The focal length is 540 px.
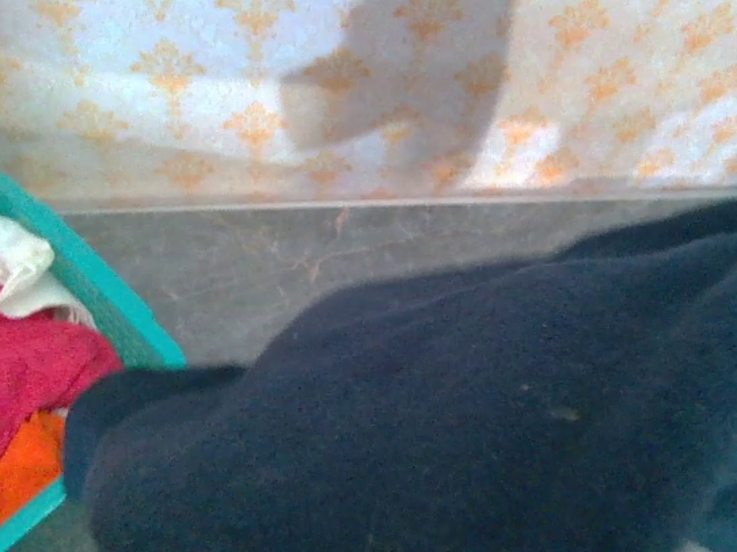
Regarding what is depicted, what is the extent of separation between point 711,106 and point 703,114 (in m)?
0.012

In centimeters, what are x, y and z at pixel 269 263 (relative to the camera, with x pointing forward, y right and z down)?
(54.5, -10.1, -1.3)

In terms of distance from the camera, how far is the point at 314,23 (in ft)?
1.398

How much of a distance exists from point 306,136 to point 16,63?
0.804 ft

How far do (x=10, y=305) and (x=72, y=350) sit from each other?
5.4cm

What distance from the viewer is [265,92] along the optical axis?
1.563ft

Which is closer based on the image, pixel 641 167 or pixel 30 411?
pixel 30 411

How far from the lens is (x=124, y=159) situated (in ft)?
1.688

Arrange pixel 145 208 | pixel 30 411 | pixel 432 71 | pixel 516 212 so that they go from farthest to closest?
pixel 516 212 > pixel 145 208 > pixel 432 71 > pixel 30 411

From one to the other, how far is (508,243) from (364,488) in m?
0.566

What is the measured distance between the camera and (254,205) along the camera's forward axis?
0.579m

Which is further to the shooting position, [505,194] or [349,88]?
[505,194]

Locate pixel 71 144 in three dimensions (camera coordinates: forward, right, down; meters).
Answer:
(0.487, -0.274, -0.121)

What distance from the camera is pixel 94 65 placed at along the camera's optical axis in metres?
0.424

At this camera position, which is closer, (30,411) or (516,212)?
(30,411)

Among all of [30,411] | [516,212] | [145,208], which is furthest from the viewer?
[516,212]

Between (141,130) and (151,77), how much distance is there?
0.204ft

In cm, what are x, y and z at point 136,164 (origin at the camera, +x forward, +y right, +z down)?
(52.2, -22.8, -11.0)

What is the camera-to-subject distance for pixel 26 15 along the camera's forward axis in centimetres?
38.1

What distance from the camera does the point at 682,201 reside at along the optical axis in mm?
700

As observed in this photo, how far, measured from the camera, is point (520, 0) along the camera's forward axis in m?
0.440

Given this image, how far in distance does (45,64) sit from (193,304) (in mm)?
233

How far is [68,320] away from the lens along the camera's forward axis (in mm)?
425
